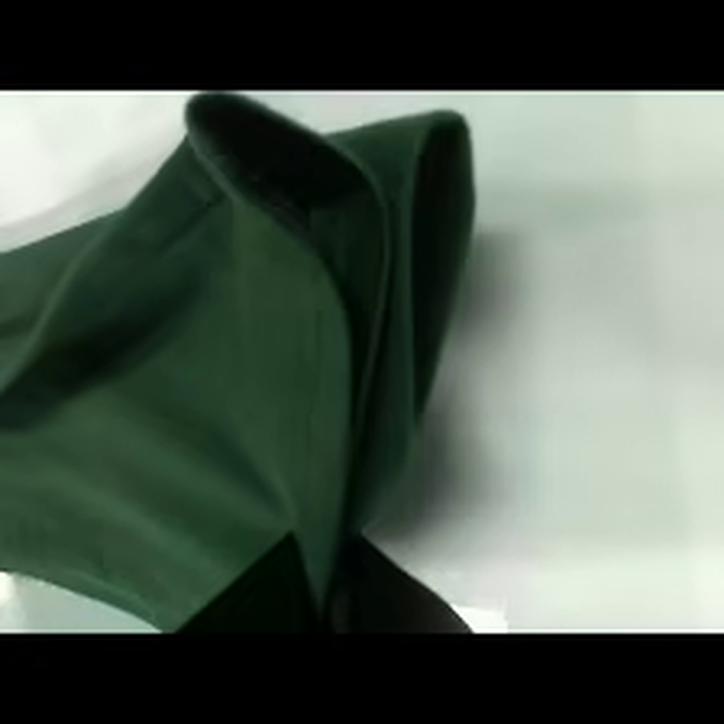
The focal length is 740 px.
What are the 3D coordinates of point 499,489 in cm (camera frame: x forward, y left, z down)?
(21.2, -5.3, 2.5)

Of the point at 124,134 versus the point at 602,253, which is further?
the point at 124,134

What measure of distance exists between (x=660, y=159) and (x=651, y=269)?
0.023 metres

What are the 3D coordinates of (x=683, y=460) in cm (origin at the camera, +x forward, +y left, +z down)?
(17.6, -8.7, 1.4)

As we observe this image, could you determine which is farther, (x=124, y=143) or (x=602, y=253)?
(x=124, y=143)

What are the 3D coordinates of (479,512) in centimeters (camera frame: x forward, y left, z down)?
(21.9, -4.9, 3.3)

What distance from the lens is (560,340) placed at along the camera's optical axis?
181 mm

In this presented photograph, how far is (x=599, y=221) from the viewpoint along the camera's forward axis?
0.535 ft

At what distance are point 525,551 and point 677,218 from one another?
0.105m

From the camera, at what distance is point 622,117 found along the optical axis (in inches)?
5.89

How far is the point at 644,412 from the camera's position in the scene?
176 mm

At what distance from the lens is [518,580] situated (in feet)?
0.731

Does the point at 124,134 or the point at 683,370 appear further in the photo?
the point at 124,134

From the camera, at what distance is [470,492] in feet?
0.716

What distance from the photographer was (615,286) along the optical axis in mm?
166

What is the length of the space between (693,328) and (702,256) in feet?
0.051

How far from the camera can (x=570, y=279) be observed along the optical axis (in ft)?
0.565

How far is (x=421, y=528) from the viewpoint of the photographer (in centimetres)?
23.5

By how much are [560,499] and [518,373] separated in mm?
38

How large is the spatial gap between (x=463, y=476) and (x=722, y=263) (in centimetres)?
9.1
